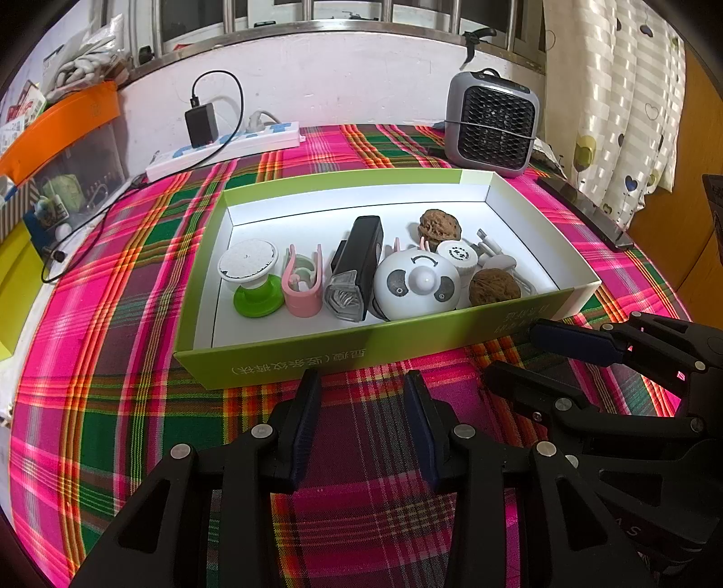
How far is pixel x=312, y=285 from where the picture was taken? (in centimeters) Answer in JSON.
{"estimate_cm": 14.7}

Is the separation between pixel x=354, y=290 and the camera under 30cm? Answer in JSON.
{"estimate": true}

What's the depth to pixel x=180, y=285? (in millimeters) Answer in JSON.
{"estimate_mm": 170}

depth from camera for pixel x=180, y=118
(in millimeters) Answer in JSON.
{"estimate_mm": 343}

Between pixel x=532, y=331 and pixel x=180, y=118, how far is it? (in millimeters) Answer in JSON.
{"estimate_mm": 601}

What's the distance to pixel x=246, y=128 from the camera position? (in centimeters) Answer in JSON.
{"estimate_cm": 34.2}

